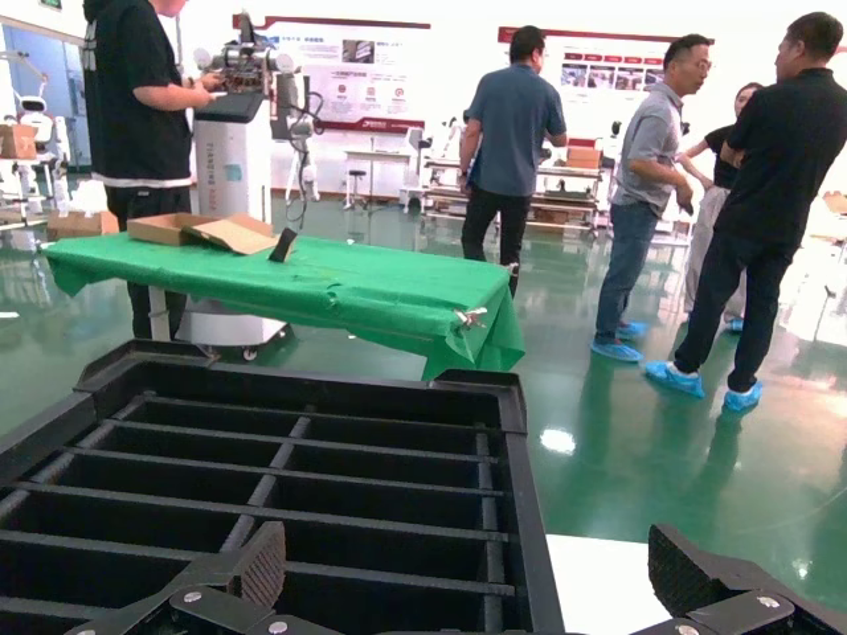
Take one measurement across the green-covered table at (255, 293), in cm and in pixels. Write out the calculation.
Real span ≈ 133.2 cm
Opposite edges: (50, 266), (521, 328)
Span in the image = √((521 − 50)² + (328 − 266)²) = 475 px
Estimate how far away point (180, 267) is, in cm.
126.9
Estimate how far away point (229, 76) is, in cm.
241.8
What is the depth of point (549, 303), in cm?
371.2
